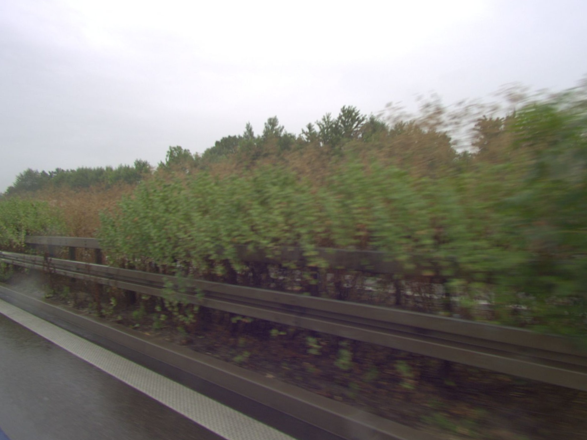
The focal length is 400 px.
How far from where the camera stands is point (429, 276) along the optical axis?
2.82 metres

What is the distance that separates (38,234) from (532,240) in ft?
35.5

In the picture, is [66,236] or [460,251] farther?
[66,236]

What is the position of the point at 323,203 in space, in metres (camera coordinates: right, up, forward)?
(0.30, 0.16, 4.06)

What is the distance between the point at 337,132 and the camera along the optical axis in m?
4.20

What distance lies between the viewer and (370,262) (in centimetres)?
314

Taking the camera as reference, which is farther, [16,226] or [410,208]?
[16,226]

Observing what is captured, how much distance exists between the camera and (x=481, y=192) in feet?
9.78

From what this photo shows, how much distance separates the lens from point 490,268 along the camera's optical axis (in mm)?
2646

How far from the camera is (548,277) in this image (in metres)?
2.42

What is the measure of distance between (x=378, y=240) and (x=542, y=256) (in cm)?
110

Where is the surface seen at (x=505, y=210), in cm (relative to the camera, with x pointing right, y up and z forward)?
(144, 6, 272)

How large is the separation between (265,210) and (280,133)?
0.77 meters

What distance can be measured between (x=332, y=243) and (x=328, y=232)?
0.44 feet

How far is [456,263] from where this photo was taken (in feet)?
8.81

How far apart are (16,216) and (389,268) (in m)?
10.7

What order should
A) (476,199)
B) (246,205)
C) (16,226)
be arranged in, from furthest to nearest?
(16,226)
(246,205)
(476,199)

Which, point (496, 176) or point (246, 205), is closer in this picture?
point (496, 176)

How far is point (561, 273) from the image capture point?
238 cm

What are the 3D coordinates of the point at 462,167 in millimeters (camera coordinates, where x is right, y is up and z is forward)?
(1496, 450, 3522)

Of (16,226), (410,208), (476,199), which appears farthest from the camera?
(16,226)

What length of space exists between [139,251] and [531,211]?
15.0 ft

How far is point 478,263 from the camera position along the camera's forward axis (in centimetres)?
265
